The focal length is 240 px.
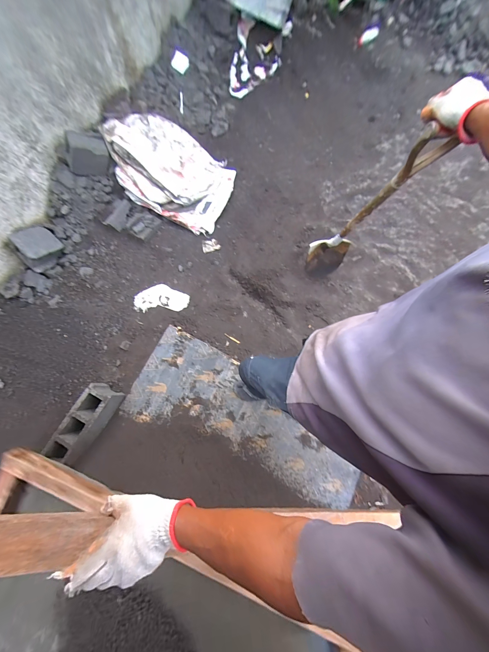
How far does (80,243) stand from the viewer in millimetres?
1420

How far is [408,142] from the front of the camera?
61.82 inches

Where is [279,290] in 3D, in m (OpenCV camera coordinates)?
(0.209, -0.213, 1.429)

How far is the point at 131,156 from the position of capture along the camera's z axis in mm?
1366

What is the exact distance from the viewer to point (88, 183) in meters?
1.39

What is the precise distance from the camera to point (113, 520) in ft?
1.19

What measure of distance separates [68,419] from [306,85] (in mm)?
2588

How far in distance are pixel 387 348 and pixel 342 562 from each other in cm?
20.7

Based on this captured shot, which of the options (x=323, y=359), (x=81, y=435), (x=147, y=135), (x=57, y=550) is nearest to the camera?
(x=57, y=550)

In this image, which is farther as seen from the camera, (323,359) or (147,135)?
(147,135)

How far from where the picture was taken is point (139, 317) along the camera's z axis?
1.38 meters

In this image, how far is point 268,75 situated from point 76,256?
1899 millimetres

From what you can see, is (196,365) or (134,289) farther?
(134,289)

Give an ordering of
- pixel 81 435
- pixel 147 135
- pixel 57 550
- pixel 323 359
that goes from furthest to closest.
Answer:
1. pixel 147 135
2. pixel 81 435
3. pixel 323 359
4. pixel 57 550

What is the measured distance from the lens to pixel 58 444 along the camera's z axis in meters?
1.04

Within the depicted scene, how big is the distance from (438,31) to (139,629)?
328.8cm

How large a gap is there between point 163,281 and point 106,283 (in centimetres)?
33.8

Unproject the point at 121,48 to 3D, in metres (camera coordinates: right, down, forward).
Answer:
(-0.797, -1.805, 1.538)

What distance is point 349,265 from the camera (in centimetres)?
145.7

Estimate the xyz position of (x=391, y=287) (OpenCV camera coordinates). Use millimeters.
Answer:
(877, -230, 1409)

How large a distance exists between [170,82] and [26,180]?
128.8 cm

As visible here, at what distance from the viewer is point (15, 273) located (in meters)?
1.31

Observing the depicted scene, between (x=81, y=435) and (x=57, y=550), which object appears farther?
(x=81, y=435)
